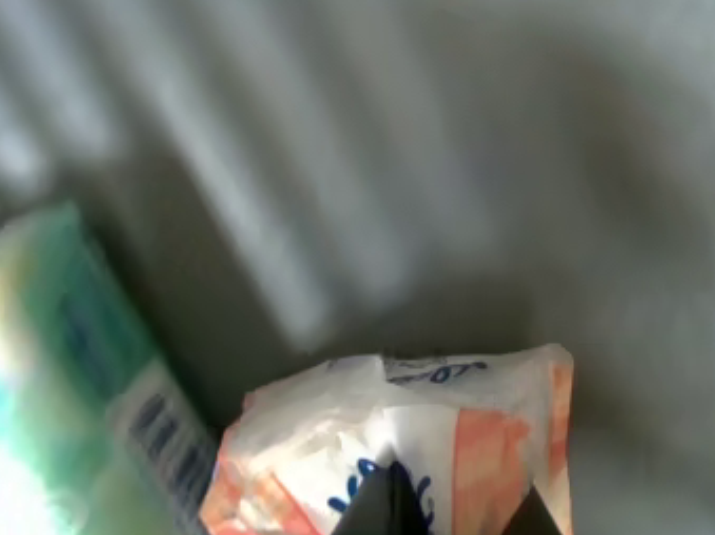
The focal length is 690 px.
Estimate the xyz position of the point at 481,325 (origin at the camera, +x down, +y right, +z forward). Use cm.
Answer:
(0.9, 1.9, 10.4)

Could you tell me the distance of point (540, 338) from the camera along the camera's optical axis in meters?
0.10

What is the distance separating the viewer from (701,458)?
4.07 inches

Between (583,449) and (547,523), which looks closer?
(547,523)

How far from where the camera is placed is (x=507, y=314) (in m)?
0.10

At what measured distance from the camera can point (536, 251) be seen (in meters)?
0.10

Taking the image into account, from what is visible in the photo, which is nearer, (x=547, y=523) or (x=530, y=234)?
(x=547, y=523)

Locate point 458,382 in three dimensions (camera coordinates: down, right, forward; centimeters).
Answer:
(1.5, 1.4, 9.1)

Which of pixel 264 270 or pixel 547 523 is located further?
pixel 264 270

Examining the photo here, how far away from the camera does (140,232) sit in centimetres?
11.0

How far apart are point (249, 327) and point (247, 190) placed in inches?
0.88

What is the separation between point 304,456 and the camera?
9.1cm

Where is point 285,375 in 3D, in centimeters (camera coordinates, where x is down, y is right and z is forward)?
(1.8, -1.1, 11.4)

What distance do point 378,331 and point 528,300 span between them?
0.02m

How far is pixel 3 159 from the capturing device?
0.11 metres

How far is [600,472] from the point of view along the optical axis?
10.8cm

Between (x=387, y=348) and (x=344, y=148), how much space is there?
1.26 inches

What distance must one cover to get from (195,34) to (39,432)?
0.184ft

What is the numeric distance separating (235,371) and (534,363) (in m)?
0.05

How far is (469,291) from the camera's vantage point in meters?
0.10
